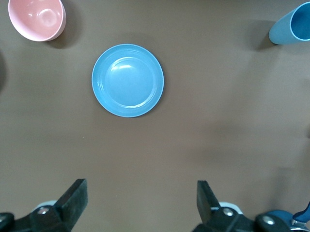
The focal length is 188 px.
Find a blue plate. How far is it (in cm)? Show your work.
Pixel: (127, 79)
Opposite edges: (91, 81), (163, 81)
Size in pixels = 163 - 91 = 72 px
Physical size ~ 20.1 cm
Distance = focal length * physical size / size in pixels = 188 * 20.1 / 72 = 52.5 cm
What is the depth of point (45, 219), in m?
0.098
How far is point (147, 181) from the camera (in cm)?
59.5
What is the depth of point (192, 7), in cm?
49.7
